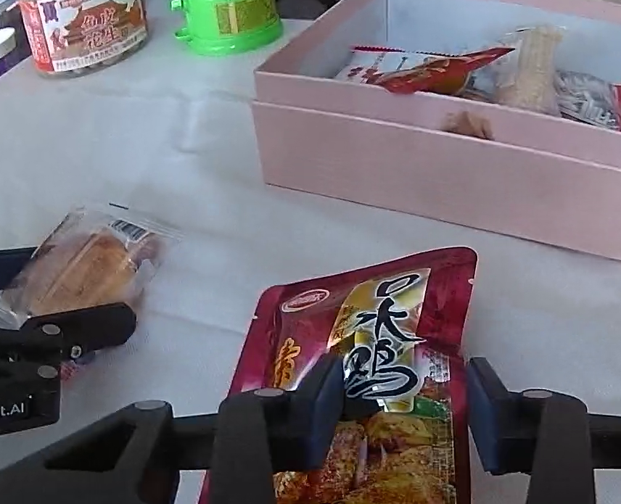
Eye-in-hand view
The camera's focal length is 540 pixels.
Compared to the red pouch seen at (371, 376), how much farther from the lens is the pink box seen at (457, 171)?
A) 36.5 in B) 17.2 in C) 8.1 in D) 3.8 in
D
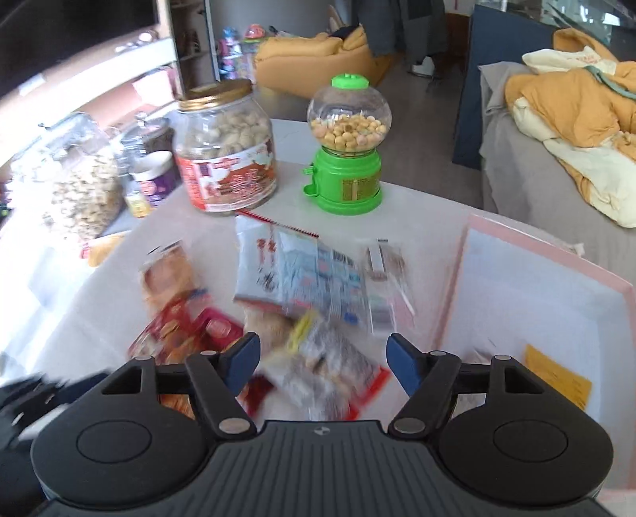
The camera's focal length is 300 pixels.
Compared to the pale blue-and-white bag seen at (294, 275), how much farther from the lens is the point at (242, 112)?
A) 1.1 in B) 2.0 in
B
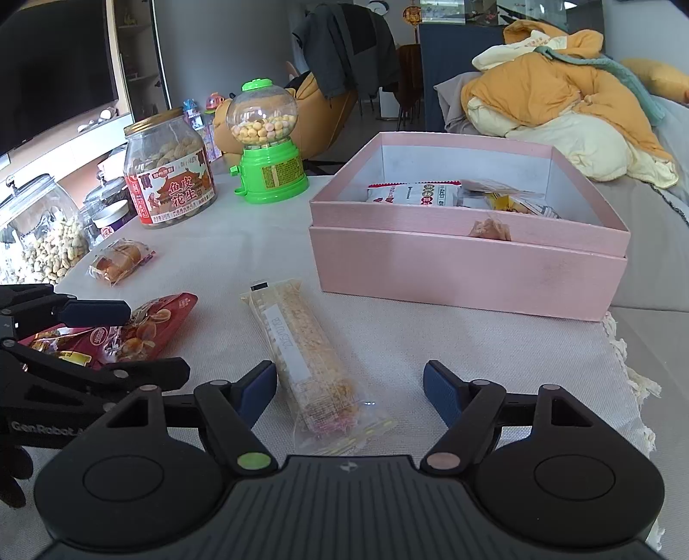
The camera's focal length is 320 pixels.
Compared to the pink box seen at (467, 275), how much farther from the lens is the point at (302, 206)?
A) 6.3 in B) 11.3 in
A
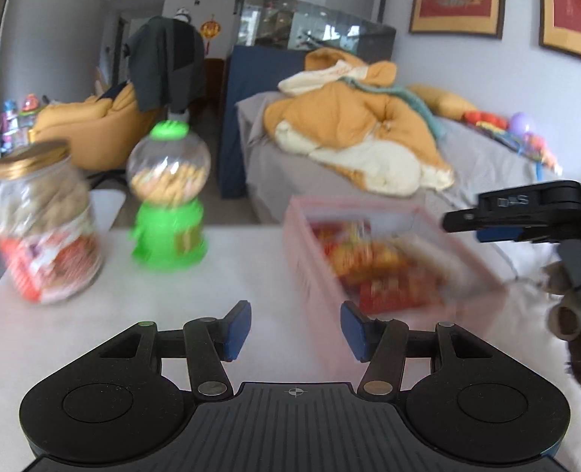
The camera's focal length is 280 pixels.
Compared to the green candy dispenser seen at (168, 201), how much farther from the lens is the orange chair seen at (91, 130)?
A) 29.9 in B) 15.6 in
A
